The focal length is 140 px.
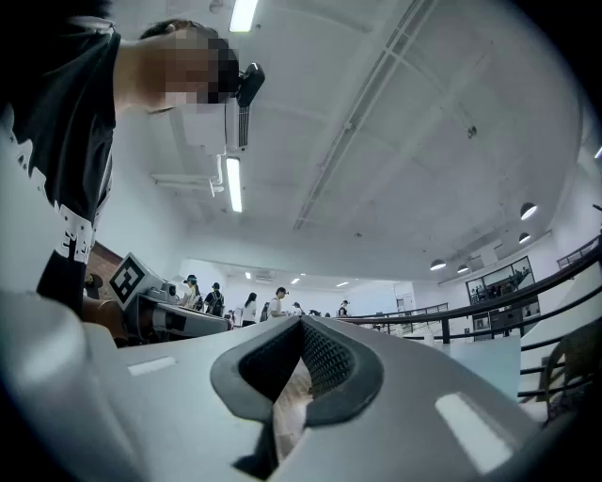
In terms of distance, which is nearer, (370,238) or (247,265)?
(247,265)

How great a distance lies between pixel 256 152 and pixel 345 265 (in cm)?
391.4

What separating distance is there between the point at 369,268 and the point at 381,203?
2269mm

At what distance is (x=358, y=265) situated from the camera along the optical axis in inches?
177.95

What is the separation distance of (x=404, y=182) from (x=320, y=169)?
6.708 ft

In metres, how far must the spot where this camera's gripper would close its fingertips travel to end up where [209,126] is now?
2.231

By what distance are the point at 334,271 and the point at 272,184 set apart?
9.923ft

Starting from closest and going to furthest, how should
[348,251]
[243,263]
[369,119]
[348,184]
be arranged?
[369,119] < [348,184] < [243,263] < [348,251]

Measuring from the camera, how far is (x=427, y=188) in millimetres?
2722

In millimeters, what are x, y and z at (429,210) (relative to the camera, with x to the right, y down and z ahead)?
(3805, -1032, 3305)

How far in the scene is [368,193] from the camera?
10.260ft

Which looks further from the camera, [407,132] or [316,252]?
[316,252]

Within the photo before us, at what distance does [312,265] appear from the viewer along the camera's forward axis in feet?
13.698

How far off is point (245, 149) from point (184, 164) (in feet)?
4.637

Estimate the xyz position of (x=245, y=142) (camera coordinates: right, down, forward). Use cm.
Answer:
(-73.5, -137.2, 159.0)

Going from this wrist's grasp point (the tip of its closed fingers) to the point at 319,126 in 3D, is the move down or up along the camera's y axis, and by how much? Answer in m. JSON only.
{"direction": "up", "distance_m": 1.936}

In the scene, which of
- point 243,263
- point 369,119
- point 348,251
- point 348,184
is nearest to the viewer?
point 369,119

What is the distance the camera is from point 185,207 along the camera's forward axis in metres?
2.988

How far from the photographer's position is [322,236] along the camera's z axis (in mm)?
4493

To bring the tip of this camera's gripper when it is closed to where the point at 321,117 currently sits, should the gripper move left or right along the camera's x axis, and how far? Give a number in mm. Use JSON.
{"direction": "right", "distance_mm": 317}

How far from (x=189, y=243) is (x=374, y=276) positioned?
19.331 ft

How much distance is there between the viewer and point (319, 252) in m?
4.321

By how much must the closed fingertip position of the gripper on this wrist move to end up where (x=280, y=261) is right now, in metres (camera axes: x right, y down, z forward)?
(-0.564, 0.402, 3.866)

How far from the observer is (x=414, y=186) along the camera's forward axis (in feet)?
9.041

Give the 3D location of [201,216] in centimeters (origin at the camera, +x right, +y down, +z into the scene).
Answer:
(-264.2, -77.7, 330.4)

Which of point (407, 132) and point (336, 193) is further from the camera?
point (336, 193)

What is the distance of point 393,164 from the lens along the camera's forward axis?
237.8 cm
